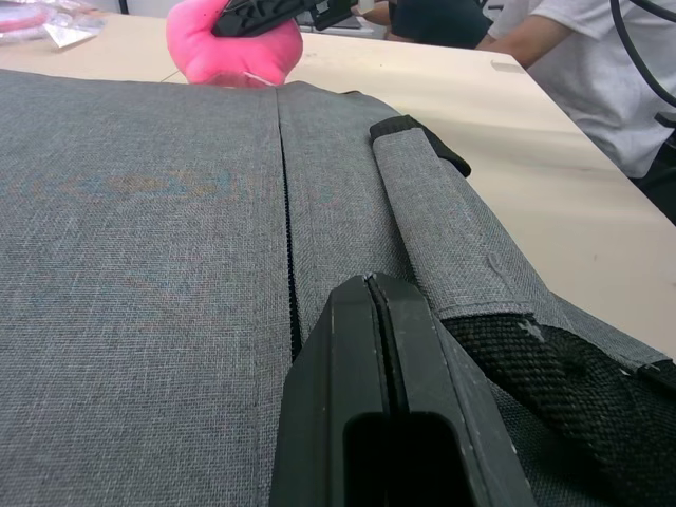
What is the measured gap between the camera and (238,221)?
12.5 cm

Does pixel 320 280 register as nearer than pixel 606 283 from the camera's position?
Yes

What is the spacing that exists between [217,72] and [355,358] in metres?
0.29

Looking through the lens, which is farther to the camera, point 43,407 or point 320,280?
point 320,280

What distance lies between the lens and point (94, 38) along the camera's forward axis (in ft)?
1.72

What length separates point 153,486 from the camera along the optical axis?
0.241 ft

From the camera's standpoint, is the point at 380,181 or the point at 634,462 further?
the point at 380,181

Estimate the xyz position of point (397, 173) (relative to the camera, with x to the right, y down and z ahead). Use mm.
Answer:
(19, -26, 137)

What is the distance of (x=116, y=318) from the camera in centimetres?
9.7

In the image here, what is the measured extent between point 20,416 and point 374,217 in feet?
0.32

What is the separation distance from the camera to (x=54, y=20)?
526 millimetres

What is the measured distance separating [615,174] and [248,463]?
34.3 centimetres

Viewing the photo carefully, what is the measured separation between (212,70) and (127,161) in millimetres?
183

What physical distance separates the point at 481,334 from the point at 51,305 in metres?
0.10

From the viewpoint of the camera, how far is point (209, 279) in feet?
0.35

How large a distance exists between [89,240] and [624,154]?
0.98 m

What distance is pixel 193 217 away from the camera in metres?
0.12

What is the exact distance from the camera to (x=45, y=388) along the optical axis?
84mm

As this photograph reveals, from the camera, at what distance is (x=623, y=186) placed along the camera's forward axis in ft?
0.98

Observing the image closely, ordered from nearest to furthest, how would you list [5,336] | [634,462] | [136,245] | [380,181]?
[634,462], [5,336], [136,245], [380,181]

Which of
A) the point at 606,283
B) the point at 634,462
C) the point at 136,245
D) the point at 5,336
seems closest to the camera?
the point at 634,462

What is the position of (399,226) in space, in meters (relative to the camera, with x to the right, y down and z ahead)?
(0.017, -0.008, 0.119)

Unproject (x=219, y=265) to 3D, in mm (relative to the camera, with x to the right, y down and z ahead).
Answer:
(-32, 3, 110)
